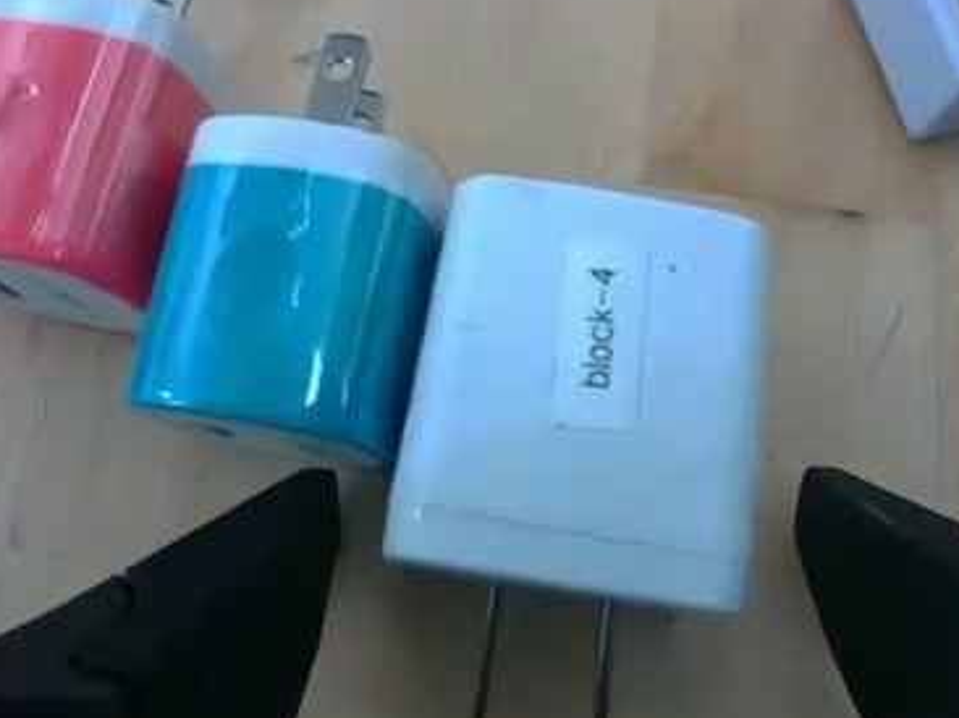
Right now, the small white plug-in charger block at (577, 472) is 26 mm from the gripper tips.
